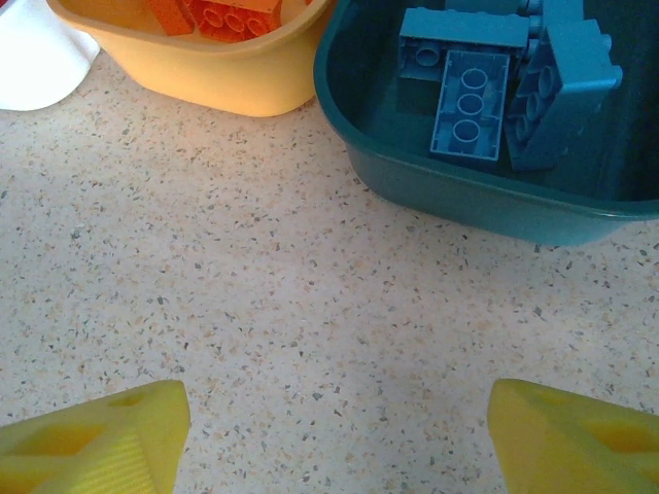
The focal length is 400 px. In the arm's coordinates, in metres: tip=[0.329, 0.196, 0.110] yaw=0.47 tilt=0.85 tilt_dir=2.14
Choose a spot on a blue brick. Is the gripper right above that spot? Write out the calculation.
Blue brick: at (568, 79)
Spot straight below the gripper: (361, 406)
Error right in the picture ~ 0.087 m
Error up in the picture ~ 0.113 m
Picture right, in the arm's axes = (cos(yaw), sin(yaw)) = (cos(0.47), sin(0.47)) = (0.892, 0.453)
Picture up, in the arm's axes = (-sin(yaw), cos(yaw)) = (-0.453, 0.892)
Move = error right * picture right + error up * picture up = 0.087 * (0.892, 0.453) + 0.113 * (-0.453, 0.892) = (0.026, 0.140) m
New position = tip + move = (0.329, 0.196) + (0.026, 0.140) = (0.355, 0.336) m
Length of the move = sqrt(0.026**2 + 0.140**2) = 0.142 m
Lined up (within 0.02 m)? 0.142 >= 0.02, so no
